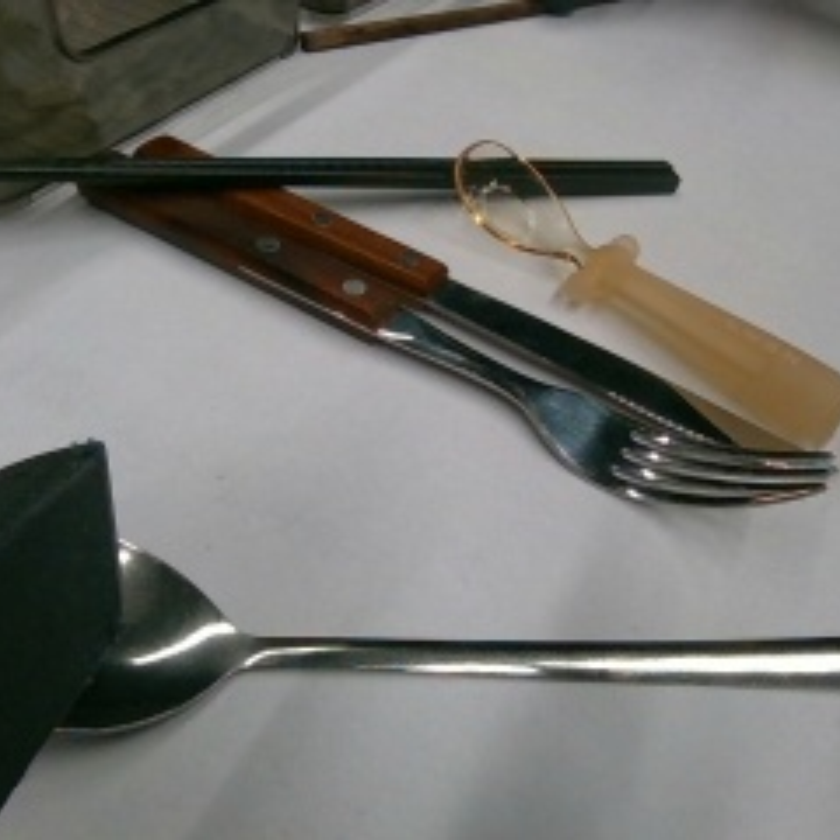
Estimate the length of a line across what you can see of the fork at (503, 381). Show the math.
Physical size ~ 18.6 cm
Opposite edges: (110, 212), (779, 499)
Apparent size = sqrt((779 - 110)**2 + (499 - 212)**2) = 728 px
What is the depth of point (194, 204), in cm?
20.7
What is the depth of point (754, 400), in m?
0.187
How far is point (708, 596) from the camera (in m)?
0.157
